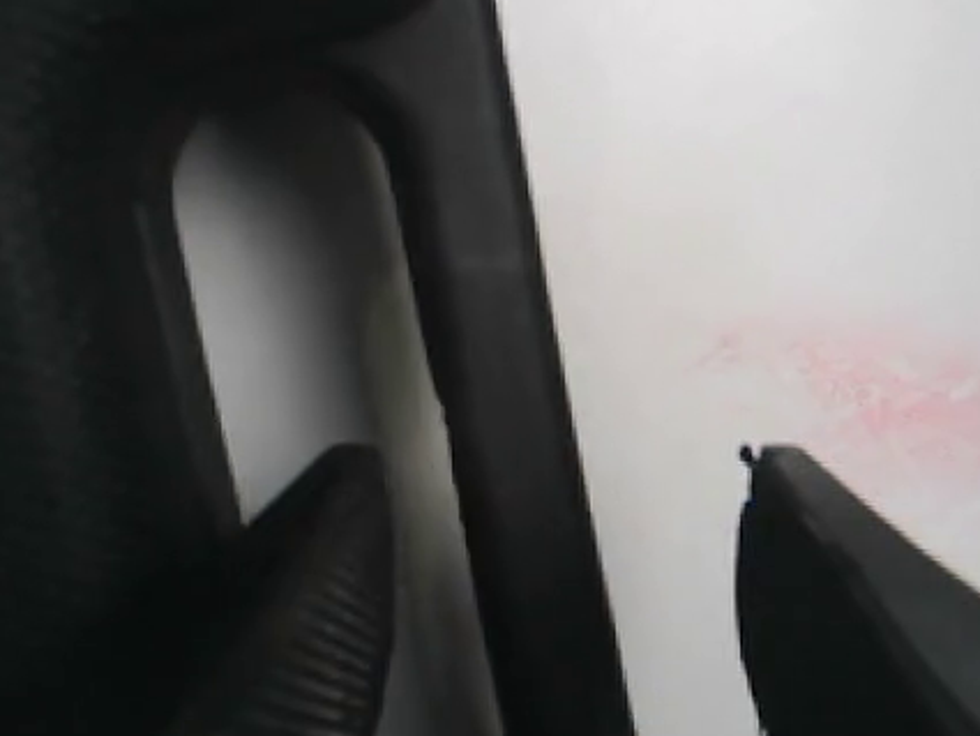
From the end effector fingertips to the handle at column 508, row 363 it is 0.025 meters.
